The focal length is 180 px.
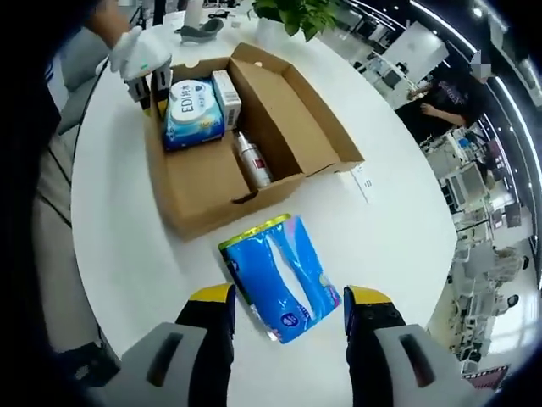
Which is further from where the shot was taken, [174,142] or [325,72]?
[325,72]

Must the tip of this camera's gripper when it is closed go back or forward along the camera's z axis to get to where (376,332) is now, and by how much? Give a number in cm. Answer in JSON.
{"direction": "back", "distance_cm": 7.3}

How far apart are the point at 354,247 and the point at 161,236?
1.055 feet

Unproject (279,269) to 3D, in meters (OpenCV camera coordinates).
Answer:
(-0.006, 0.067, 0.187)

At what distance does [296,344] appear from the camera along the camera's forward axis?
0.215 metres

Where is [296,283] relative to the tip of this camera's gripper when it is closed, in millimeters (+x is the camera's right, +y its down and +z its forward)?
(1, 30, 59)

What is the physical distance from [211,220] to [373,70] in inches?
189.19

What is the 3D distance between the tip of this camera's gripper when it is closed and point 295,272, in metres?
0.065

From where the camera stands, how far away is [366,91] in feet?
2.073

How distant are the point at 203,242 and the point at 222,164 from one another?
0.125 metres

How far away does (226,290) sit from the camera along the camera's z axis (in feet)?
0.311

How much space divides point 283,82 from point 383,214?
38.1cm

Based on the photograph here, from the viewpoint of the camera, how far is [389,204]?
39.6 centimetres

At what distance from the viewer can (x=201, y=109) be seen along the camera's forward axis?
218 millimetres

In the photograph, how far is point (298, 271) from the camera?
191 mm

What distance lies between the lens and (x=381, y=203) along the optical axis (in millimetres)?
384

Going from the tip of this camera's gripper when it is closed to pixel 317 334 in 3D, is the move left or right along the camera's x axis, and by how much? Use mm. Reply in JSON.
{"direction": "right", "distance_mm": 39}

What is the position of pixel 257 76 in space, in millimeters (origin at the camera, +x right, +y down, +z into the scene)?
(-52, -247, 269)

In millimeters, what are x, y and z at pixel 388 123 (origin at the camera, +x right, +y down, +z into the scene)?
(420, -343, 585)

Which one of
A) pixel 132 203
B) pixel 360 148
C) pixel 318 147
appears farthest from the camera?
pixel 360 148

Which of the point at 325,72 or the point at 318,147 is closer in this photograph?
the point at 318,147

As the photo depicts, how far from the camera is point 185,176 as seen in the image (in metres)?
0.238

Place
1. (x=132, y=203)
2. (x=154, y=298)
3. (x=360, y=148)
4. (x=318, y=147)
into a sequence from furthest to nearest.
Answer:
(x=360, y=148), (x=318, y=147), (x=132, y=203), (x=154, y=298)

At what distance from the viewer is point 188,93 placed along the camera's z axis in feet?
0.709

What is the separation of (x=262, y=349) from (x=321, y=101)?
1.487ft

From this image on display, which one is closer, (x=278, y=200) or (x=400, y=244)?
(x=278, y=200)

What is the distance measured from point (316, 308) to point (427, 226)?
1.705ft
